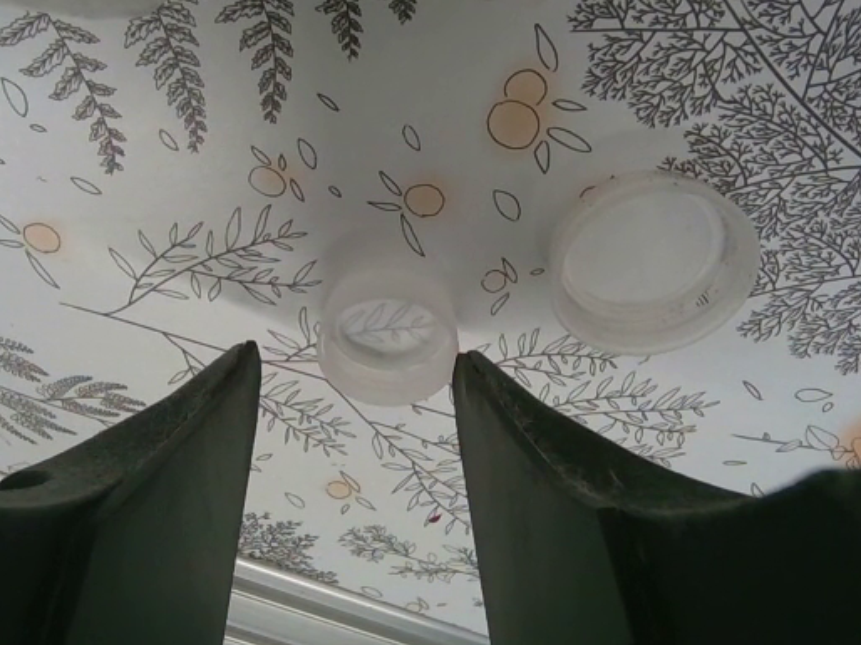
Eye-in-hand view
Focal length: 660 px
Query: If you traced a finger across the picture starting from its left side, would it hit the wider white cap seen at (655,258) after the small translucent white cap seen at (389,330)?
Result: yes
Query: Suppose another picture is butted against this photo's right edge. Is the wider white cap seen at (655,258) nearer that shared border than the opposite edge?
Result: yes
